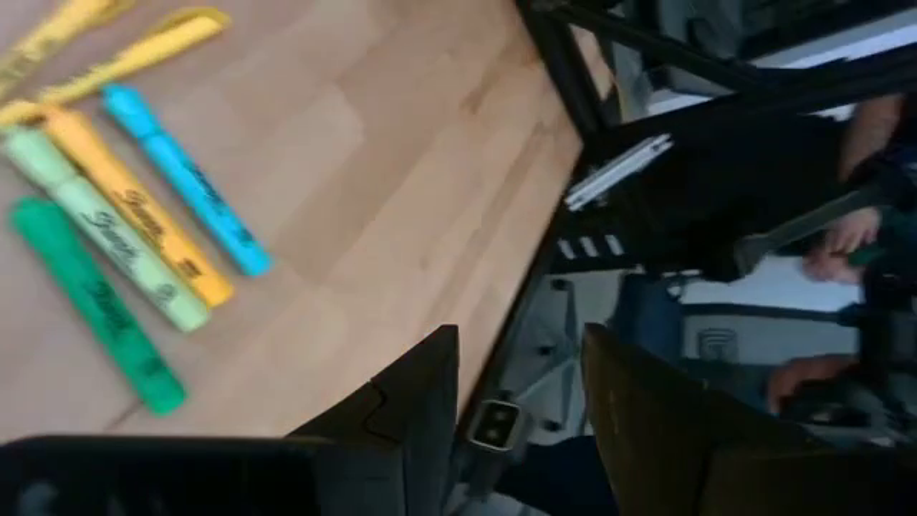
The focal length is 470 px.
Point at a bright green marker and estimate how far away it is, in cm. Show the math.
Pixel: (43, 227)
Edges: (23, 199), (177, 406)
Apparent size = sqrt((177 - 23)**2 + (406 - 199)**2) = 258 px
Actual size ~ 12.0 cm
Depth = focal length * actual size / apparent size = 470 * 12.0 / 258 = 21.9 cm
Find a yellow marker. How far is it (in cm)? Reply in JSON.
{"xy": [68, 128], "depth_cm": 21.9}
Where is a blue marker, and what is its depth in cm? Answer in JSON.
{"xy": [122, 99], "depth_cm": 23.7}
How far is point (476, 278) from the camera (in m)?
0.461
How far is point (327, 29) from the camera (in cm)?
35.0
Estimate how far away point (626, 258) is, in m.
0.778
